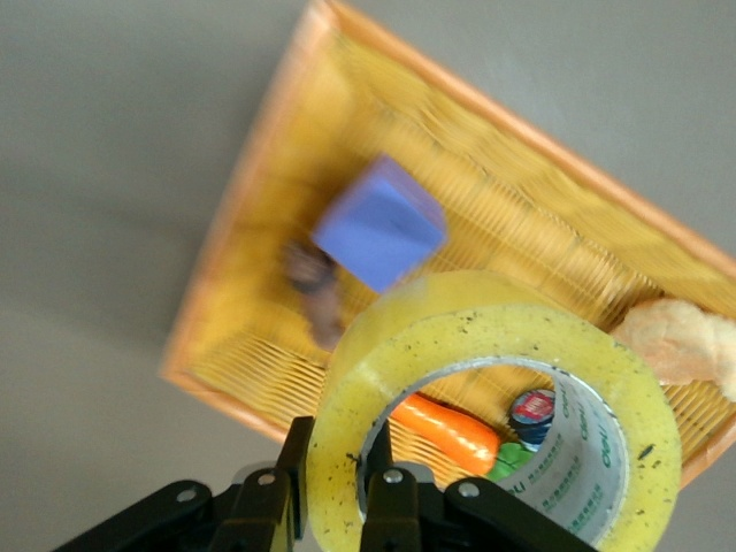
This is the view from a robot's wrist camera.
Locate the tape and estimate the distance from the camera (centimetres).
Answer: column 482, row 412, 39.5 cm
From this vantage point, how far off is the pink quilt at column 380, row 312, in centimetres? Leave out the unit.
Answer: no pink quilt visible
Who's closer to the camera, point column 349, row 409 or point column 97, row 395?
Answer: point column 349, row 409
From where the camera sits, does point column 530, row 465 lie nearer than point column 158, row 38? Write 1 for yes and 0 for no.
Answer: 1
